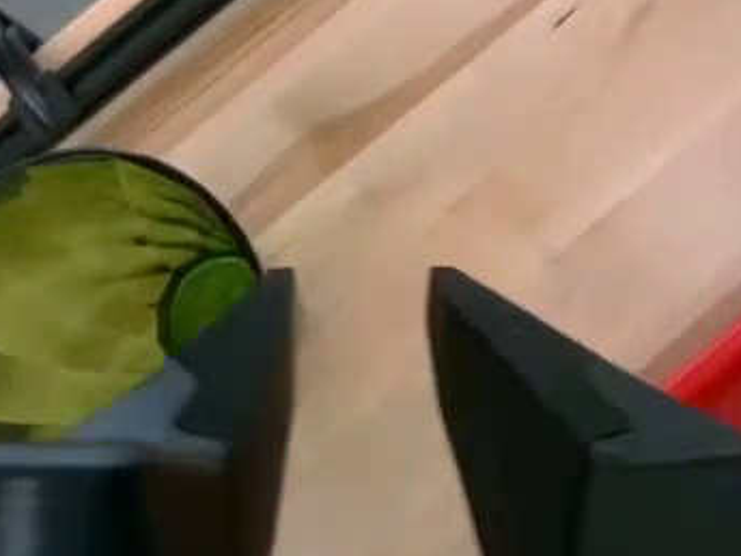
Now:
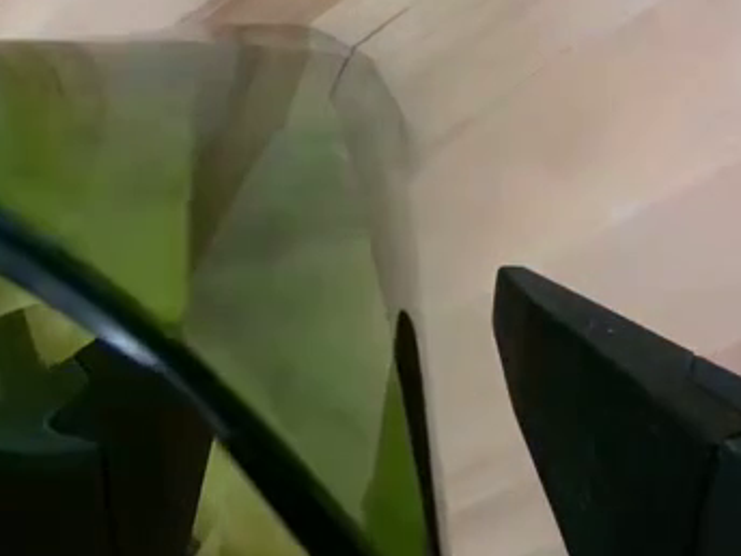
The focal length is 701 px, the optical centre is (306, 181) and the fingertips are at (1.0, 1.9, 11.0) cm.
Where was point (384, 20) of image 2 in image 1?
[282, 245]
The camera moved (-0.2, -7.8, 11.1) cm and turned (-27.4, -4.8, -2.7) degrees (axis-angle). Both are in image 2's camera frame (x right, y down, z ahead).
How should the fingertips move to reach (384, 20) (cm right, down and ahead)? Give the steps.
Same point in image 1: (282, 245)
Lens distortion: small
Corrected for the turn = (282, 245) rotated by (27.4, 4.8, 2.7) degrees = (348, -105)
Shift in y = -105 - 20 = -125 px
Pixels from centre = -105 - 181 = -286 px
Depth = (focal length * move down - pixels from centre * move ahead) / shift = (701 * (-7.8) - (-286) * 11.1) / (-125) = (-5467.8 - (-3174.6)) / (-125) = -2293.2 / (-125) = 18.3 cm
Right of the camera = (x - centre x) * depth / focal length = (384 - 306) * 18.3 / 701 = 2.0 cm
Down from the camera = (y - centre y) * depth / focal length = (20 - 181) * 18.3 / 701 = -4.2 cm
Offset = (right, down, depth) - fingertips = (2.0, -4.2, 18.3) - (1.0, 1.9, 11.0) = (1.0, -6.1, 7.3) cm
Between the fingers? no
